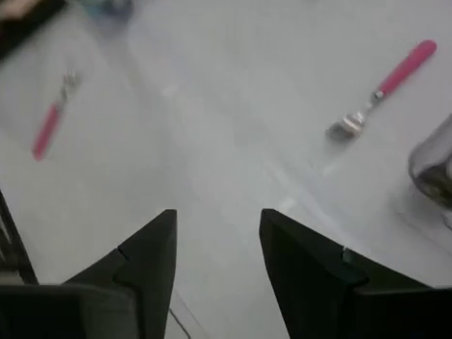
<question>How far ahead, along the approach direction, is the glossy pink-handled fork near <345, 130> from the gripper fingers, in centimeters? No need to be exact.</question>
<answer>29</answer>
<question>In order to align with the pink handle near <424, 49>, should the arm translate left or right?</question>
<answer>right</answer>
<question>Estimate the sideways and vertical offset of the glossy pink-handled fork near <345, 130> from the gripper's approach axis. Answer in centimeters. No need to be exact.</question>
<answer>19 right, 4 down</answer>
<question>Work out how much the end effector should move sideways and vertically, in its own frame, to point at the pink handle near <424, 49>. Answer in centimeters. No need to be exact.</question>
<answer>29 right, 6 up</answer>
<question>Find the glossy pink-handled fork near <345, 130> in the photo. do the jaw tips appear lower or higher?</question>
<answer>lower</answer>
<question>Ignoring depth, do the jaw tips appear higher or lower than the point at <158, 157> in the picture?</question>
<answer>lower</answer>
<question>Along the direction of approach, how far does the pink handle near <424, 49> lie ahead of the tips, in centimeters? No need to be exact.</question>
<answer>32</answer>
